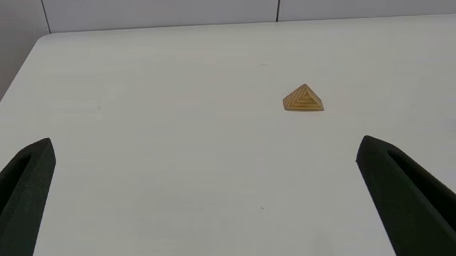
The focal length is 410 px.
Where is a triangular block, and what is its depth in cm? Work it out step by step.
Position in the image: (303, 100)
Opposite edges: (284, 97), (318, 97)
Apparent span = 318 - 284 = 34 px
Real span ~ 4.1 cm
Distance from the camera = focal length * real span / apparent span = 410 * 4.1 / 34 = 49.4 cm
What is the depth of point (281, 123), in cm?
47.9
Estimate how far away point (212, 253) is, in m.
0.35
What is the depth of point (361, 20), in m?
0.69
